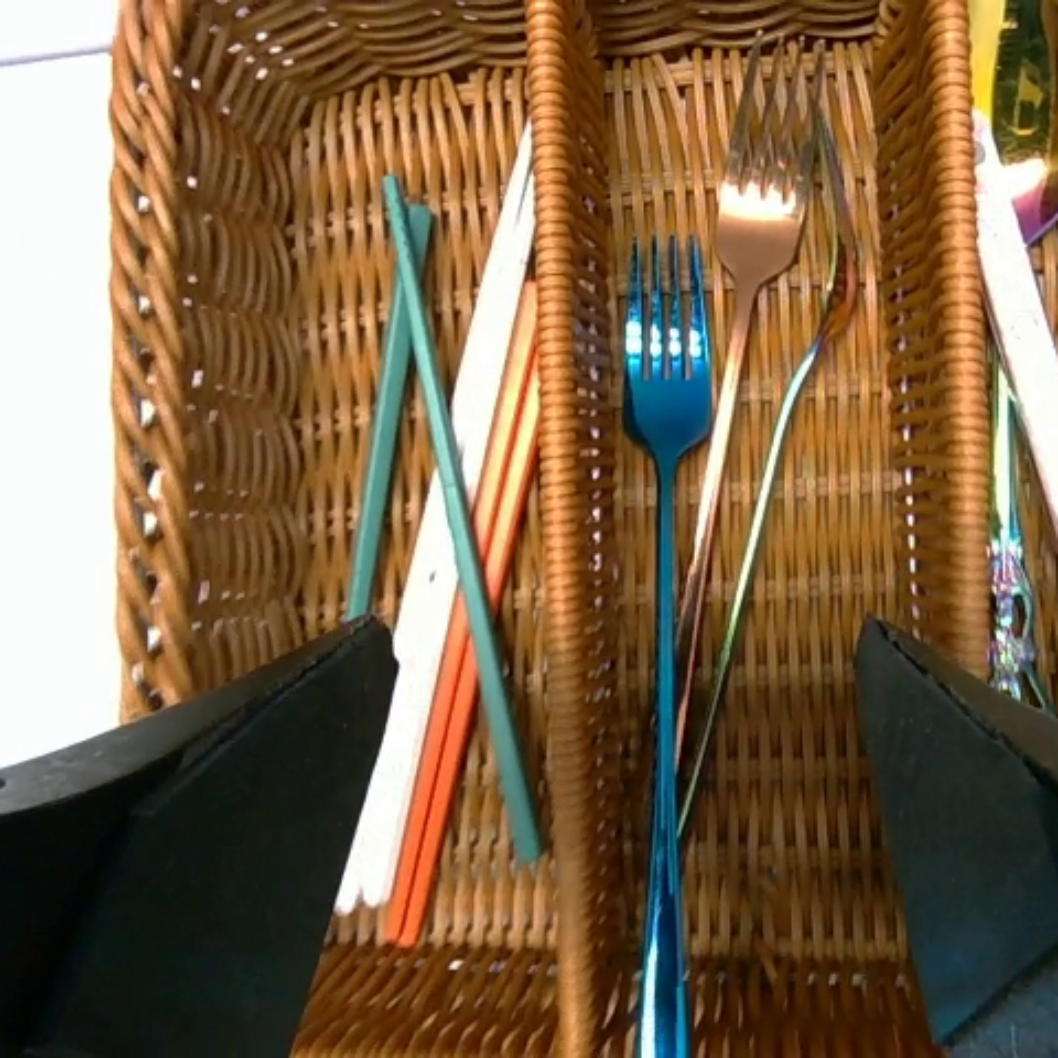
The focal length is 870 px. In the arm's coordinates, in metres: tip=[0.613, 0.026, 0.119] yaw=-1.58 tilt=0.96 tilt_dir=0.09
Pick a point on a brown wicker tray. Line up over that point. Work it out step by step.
Brown wicker tray: pixel (265, 115)
Spot straight below the gripper: (677, 624)
Offset right in the image ≈ -0.112 m
Offset up in the image ≈ 0.138 m
Image right, in the arm's axes = (cos(yaw), sin(yaw)) = (cos(-1.58), sin(-1.58)) = (-0.009, -1.000)
Image up, in the arm's axes = (-sin(yaw), cos(yaw)) = (1.000, -0.009)
Move = offset right × image right + offset up × image up = -0.112 × (-0.009, -1.000) + 0.138 × (1.000, -0.009) = (0.139, 0.111) m
Target = tip + move = (0.613, 0.026) + (0.139, 0.111) = (0.752, 0.137) m
Distance to move = √(0.139² + 0.111²) = 0.178 m
Already lined up (within 0.02 m)? 0.178 ≥ 0.02, so no
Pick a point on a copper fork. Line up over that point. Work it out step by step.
Copper fork: pixel (763, 192)
Spot straight below the gripper: (677, 624)
Offset right in the image ≈ 0.023 m
Offset up in the image ≈ 0.117 m
Image right, in the arm's axes = (cos(yaw), sin(yaw)) = (cos(-1.58), sin(-1.58)) = (-0.009, -1.000)
Image up, in the arm's axes = (-sin(yaw), cos(yaw)) = (1.000, -0.009)
Move = offset right × image right + offset up × image up = 0.023 × (-0.009, -1.000) + 0.117 × (1.000, -0.009) = (0.117, -0.024) m
Target = tip + move = (0.613, 0.026) + (0.117, -0.024) = (0.730, 0.002) m
Distance to move = √(0.117² + (-0.024)²) = 0.119 m
Already lined up (within 0.02 m)? 0.119 ≥ 0.02, so no
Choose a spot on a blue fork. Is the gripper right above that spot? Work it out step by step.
Blue fork: pixel (666, 369)
Spot straight below the gripper: (677, 624)
Offset right in the image ≈ -0.003 m
Offset up in the image ≈ 0.066 m
Image right, in the arm's axes = (cos(yaw), sin(yaw)) = (cos(-1.58), sin(-1.58)) = (-0.009, -1.000)
Image up, in the arm's axes = (-sin(yaw), cos(yaw)) = (1.000, -0.009)
Move = offset right × image right + offset up × image up = -0.003 × (-0.009, -1.000) + 0.066 × (1.000, -0.009) = (0.066, 0.002) m
Target = tip + move = (0.613, 0.026) + (0.066, 0.002) = (0.679, 0.028) m
Distance to move = √(0.066² + 0.002²) = 0.066 m
Lined up (within 0.02 m)? 0.066 ≥ 0.02, so no
